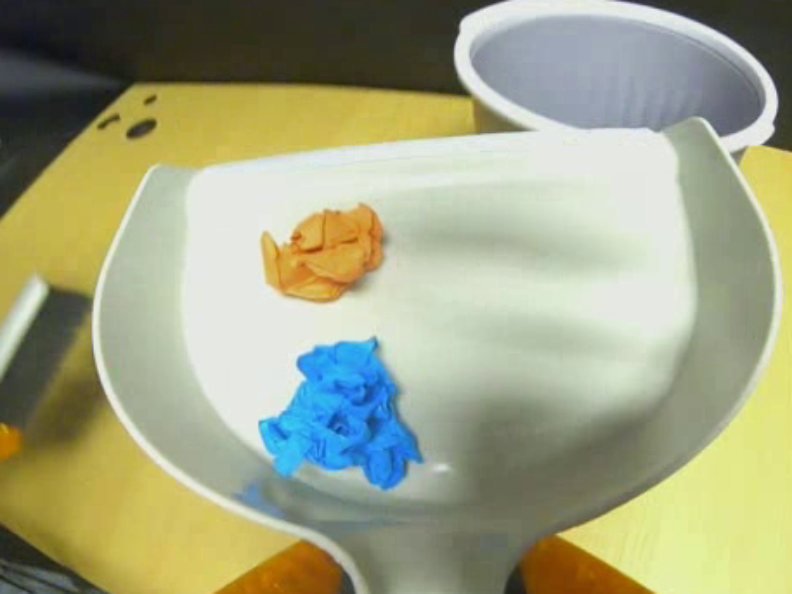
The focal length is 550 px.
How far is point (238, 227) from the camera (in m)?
0.18
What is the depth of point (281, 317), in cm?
16.9
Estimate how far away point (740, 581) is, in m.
0.27
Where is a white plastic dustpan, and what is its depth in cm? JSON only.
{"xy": [529, 322], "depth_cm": 15.8}
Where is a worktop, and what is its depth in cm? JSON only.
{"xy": [791, 477], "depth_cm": 30.5}
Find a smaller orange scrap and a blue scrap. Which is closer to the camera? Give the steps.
Smaller orange scrap: pixel (321, 251), depth ≈ 16.9 cm
Blue scrap: pixel (344, 413), depth ≈ 14.8 cm
Compare the depths: 14.8 < 16.9
Answer: blue scrap
